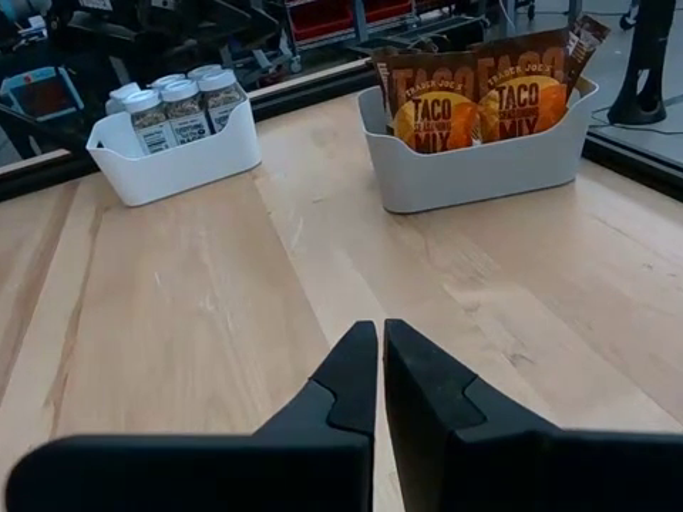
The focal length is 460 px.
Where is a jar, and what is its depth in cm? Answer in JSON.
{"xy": [185, 114], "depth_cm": 54.9}
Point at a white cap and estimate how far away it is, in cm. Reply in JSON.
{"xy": [141, 100], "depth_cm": 52.8}
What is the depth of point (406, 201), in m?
0.412
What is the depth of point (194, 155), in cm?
54.6
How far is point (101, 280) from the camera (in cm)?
43.9
